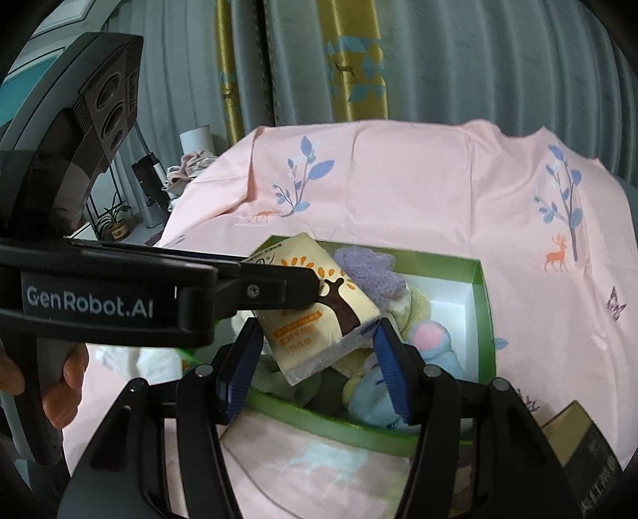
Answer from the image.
distance camera to the tissue pack at (319, 311) ... 4.4 inches
distance camera to the green box at (485, 319) ... 7.1 inches
distance camera to point (159, 129) ... 47.3 inches
distance camera to point (449, 347) ... 6.2 inches
distance camera to point (166, 158) ... 52.2 inches
